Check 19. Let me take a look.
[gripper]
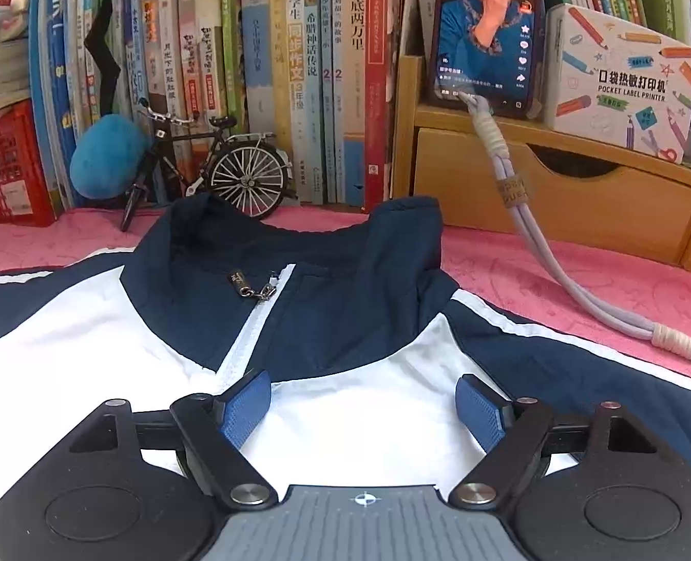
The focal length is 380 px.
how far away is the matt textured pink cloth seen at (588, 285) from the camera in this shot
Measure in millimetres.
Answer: 214 millimetres
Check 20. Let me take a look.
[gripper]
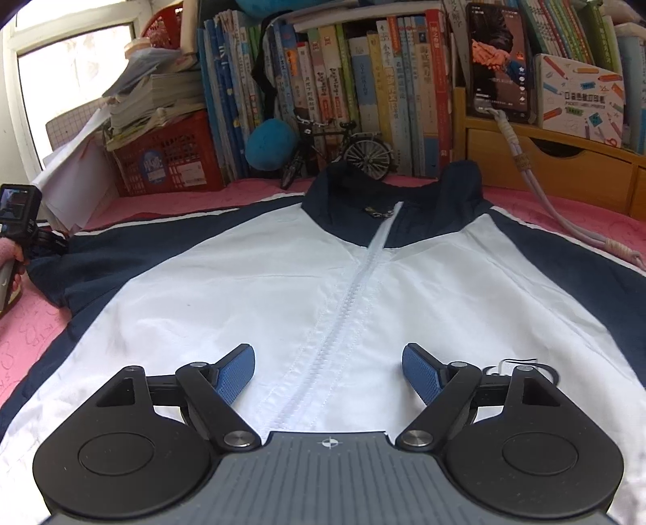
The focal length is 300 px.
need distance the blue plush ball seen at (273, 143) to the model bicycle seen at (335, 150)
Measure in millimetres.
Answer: 88 millimetres
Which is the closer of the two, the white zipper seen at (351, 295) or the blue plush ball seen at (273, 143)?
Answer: The white zipper
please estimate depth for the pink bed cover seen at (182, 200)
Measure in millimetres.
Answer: 462 millimetres
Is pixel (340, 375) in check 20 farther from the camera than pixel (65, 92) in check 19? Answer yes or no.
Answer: No
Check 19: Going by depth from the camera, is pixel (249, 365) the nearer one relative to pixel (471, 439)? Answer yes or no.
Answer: No
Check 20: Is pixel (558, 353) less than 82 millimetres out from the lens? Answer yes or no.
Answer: No
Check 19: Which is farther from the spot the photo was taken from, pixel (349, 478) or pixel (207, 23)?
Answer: Pixel (207, 23)
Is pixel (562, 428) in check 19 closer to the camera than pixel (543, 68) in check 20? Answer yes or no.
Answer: Yes
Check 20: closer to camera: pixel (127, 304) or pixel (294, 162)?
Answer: Pixel (127, 304)
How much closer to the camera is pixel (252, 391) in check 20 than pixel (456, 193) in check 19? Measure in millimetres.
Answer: 108 millimetres
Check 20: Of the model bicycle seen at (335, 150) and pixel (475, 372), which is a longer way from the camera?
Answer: The model bicycle seen at (335, 150)
